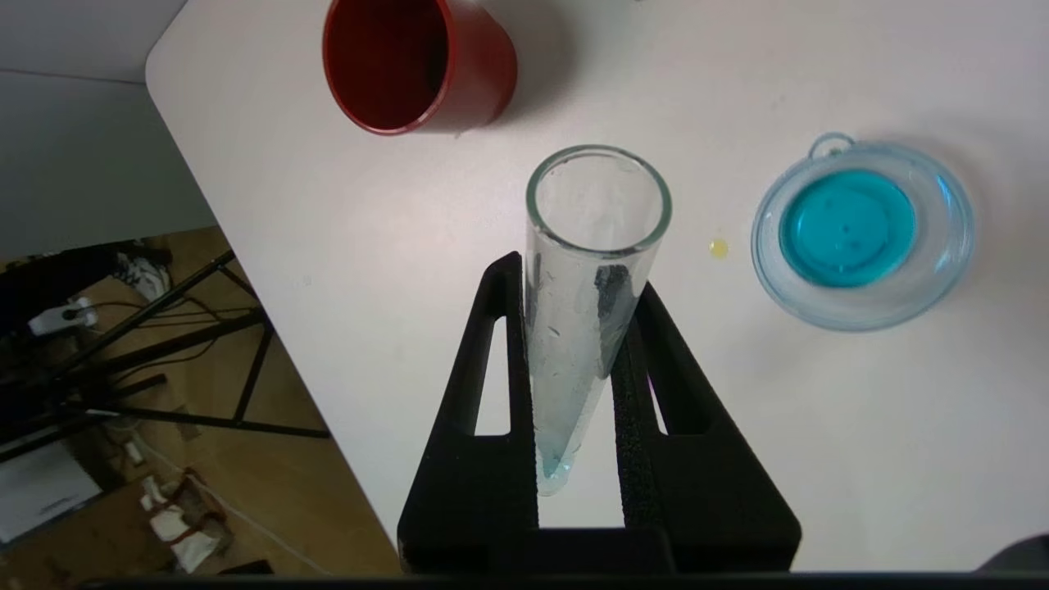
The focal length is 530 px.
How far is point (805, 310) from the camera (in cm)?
26.3
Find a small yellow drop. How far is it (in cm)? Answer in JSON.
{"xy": [719, 247], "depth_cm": 30.9}
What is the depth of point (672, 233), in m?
0.32
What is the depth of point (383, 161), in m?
0.39
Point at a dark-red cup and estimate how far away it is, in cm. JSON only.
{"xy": [420, 58], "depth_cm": 34.3}
